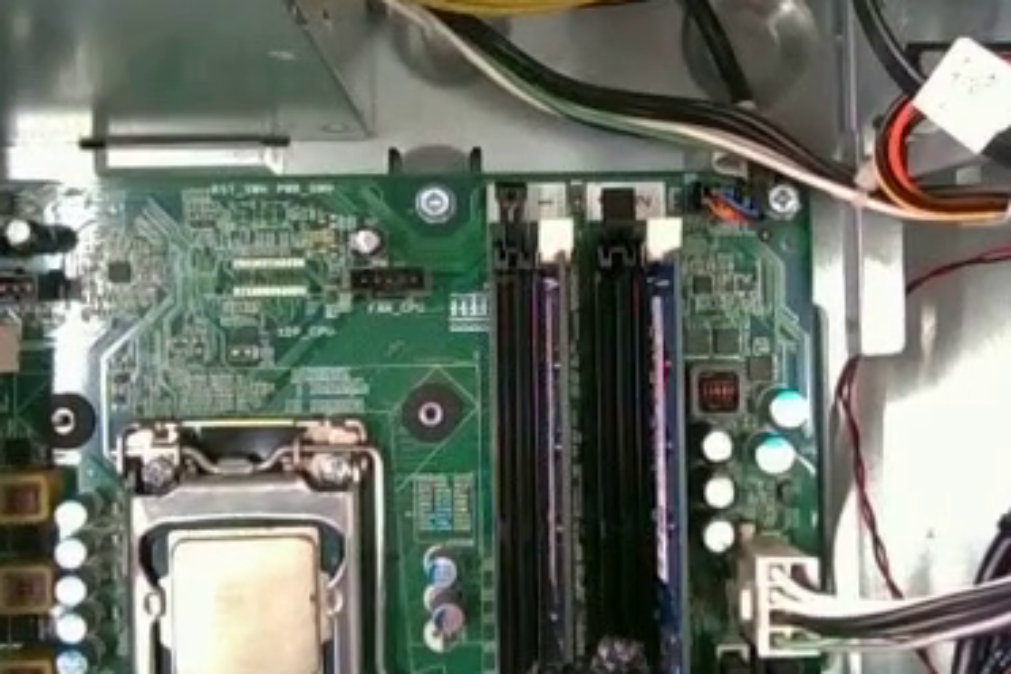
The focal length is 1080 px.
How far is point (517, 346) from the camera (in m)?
0.220
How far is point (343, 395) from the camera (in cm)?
22.2
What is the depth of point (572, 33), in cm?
23.5
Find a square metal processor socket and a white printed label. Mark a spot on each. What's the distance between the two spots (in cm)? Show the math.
Square metal processor socket: pixel (240, 626), depth ≈ 21.4 cm
White printed label: pixel (971, 96), depth ≈ 15.6 cm
Offset in the image plane ≈ 15.4 cm
Depth offset = 21.4 - 15.6 = 5.8 cm
Distance = sqrt(offset in the image plane^2 + depth offset^2) = sqrt(15.4^2 + 5.8^2) = 16.5 cm
